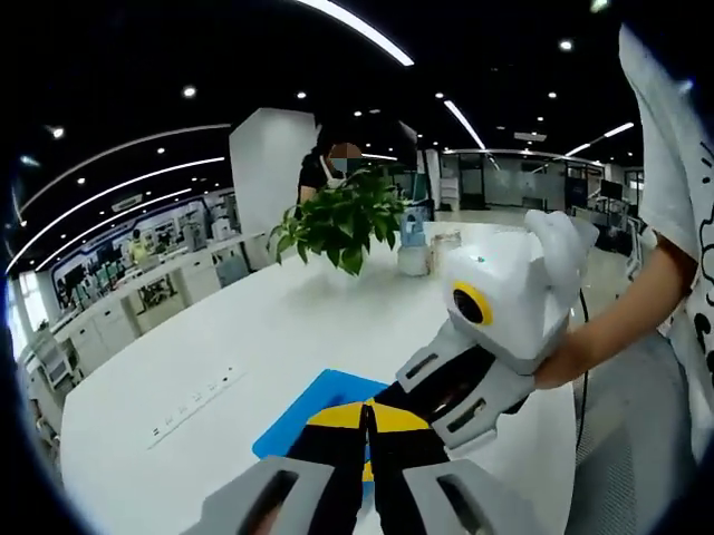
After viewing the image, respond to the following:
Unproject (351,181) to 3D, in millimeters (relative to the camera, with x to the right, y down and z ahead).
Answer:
(-49, -296, 603)

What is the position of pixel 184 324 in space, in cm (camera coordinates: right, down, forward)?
(-62.7, 12.5, 61.0)

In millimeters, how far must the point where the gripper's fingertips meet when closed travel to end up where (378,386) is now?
191

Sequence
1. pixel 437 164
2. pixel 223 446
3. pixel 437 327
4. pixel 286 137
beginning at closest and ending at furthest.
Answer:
pixel 223 446, pixel 437 327, pixel 286 137, pixel 437 164

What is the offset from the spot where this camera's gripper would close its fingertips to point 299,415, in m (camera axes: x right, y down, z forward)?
(-0.096, 0.110, 0.154)

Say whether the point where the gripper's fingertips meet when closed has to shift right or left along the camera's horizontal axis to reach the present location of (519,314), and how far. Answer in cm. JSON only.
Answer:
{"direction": "right", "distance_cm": 6.4}

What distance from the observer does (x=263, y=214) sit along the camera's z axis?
108.57 inches

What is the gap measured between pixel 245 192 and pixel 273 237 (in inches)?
111.11

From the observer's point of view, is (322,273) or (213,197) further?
(213,197)

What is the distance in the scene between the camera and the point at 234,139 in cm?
246.8

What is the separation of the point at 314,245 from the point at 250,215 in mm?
2899

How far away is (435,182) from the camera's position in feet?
17.38

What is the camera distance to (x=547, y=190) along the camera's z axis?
416.3cm

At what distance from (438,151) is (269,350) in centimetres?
600.0

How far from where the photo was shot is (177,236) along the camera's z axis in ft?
12.73

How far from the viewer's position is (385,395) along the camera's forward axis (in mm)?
156

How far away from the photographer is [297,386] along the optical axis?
1.201ft

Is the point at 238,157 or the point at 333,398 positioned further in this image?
the point at 238,157

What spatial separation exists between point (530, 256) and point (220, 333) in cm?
67.9

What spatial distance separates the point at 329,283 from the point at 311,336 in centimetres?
29.5

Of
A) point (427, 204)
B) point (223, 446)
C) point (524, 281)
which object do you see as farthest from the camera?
point (427, 204)

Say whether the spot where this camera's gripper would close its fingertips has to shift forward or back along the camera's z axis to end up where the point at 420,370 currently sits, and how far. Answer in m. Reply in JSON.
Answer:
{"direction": "forward", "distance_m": 0.039}

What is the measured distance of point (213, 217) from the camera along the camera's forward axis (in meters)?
4.32

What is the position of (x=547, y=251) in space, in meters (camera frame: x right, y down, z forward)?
(0.085, -0.018, 0.088)

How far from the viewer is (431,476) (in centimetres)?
4.8

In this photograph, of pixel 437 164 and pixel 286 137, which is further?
pixel 437 164

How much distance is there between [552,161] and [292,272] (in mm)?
6370
